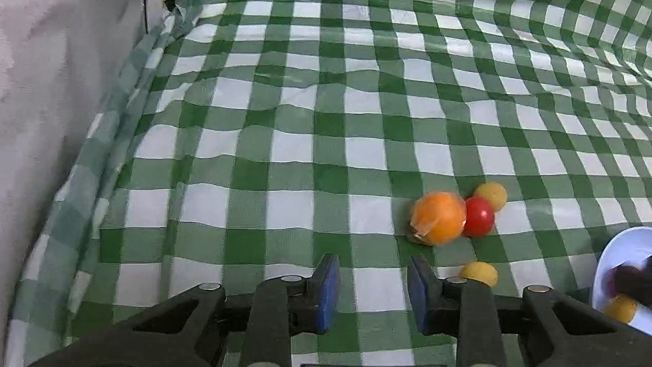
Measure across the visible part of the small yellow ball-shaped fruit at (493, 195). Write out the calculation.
True span ≈ 2.7 cm
Endpoints: (479, 184), (505, 204)
Span in pixels = sqrt((505 - 479)^2 + (204 - 184)^2) = 33 px
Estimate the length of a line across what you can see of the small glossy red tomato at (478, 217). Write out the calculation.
True span ≈ 3.1 cm
Endpoints: (477, 237), (481, 197)
Span in pixels = sqrt((481 - 477)^2 + (237 - 197)^2) = 40 px
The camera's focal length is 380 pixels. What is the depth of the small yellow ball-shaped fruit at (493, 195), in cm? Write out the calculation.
Depth = focal length * true span / span in pixels = 380 * 2.7 / 33 = 31.1 cm
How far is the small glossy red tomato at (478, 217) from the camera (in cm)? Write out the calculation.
Depth = focal length * true span / span in pixels = 380 * 3.1 / 40 = 29.4 cm
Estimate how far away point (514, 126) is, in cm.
36.9
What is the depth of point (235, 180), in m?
0.264
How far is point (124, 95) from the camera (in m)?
0.262
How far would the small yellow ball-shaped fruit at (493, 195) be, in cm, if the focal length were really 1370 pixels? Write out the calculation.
Depth = focal length * true span / span in pixels = 1370 * 2.7 / 33 = 112.1 cm
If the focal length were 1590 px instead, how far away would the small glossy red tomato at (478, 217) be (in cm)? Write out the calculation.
Depth = focal length * true span / span in pixels = 1590 * 3.1 / 40 = 123.2 cm
